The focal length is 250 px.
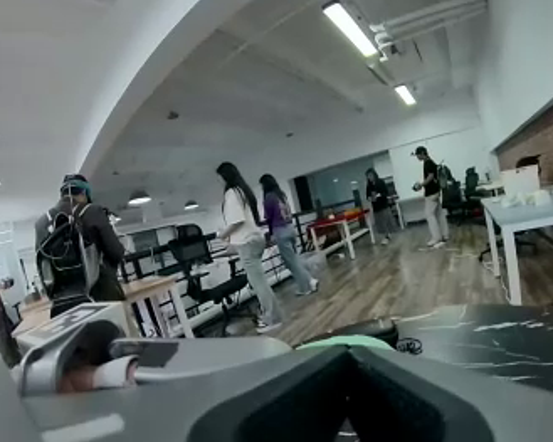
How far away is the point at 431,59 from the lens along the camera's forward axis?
317.8cm

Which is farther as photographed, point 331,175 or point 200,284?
point 331,175

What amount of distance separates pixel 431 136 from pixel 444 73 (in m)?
1.340

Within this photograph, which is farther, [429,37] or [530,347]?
[429,37]

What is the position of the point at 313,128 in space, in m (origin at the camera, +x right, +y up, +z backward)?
(0.763, 2.080, -5.446)

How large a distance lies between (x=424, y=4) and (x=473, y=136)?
327.9 centimetres

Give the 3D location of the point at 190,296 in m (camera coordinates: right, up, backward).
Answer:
(-0.879, -0.745, -2.546)

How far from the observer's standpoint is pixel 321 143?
5.447 meters

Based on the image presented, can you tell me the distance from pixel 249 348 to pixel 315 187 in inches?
215.75

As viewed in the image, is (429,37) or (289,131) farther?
(289,131)

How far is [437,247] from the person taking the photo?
10.477ft

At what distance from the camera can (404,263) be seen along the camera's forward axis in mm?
3052

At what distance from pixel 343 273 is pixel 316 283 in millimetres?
527

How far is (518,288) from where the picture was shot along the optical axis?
861mm

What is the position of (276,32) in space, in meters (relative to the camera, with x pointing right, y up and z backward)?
(-0.124, 2.329, -2.782)

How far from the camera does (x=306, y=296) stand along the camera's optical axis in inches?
116.90

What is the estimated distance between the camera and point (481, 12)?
1.628 meters

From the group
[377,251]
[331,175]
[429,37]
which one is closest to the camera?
[429,37]

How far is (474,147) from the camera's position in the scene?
4059 millimetres

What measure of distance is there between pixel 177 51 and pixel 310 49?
2476mm

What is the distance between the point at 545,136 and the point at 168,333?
13.851ft

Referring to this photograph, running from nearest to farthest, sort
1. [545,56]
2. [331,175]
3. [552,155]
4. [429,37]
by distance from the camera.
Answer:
[545,56] < [552,155] < [429,37] < [331,175]

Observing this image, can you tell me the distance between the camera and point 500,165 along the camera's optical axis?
378.6cm
